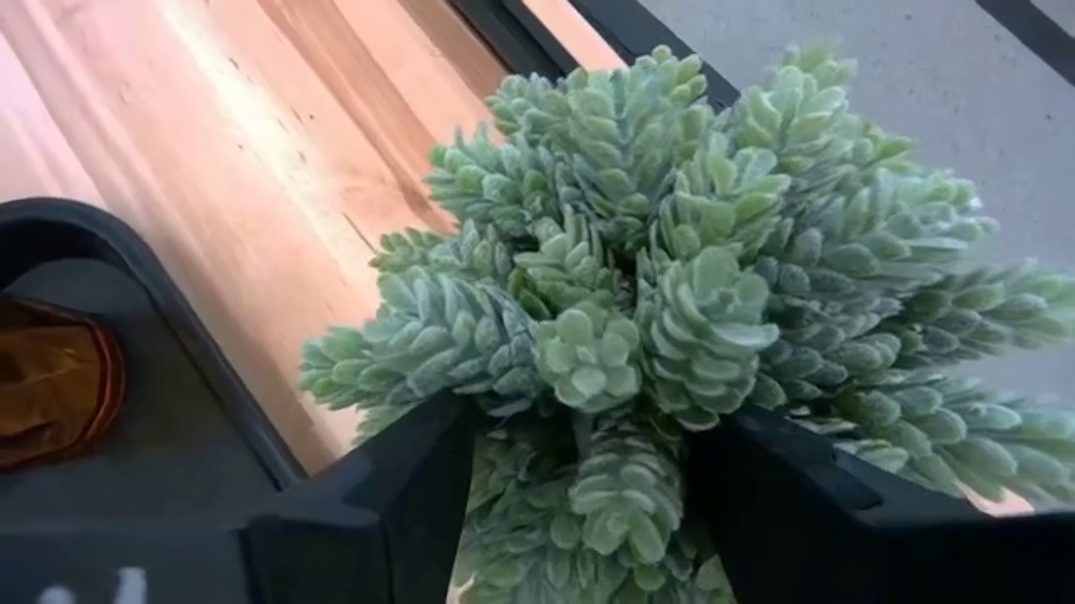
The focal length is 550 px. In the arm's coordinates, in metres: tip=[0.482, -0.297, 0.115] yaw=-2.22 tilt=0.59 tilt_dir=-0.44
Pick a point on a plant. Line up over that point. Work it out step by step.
Plant: at (699, 262)
Where the gripper would land: (585, 399)
Gap right in the picture ~ 0.020 m
Gap up in the picture ~ 0.019 m
Picture right, in the arm's axes = (cos(yaw), sin(yaw)) = (cos(-2.22), sin(-2.22)) = (-0.605, -0.797)
Picture up, in the arm's axes = (-sin(yaw), cos(yaw)) = (0.797, -0.605)
Move = gap right * picture right + gap up * picture up = 0.020 * (-0.605, -0.797) + 0.019 * (0.797, -0.605) = (0.003, -0.027) m
Target = tip + move = (0.482, -0.297) + (0.003, -0.027) = (0.485, -0.324) m
Length of the move = sqrt(0.003**2 + (-0.027)**2) = 0.027 m
Lined up to begin with (within 0.02 m)? 0.027 >= 0.02, so no
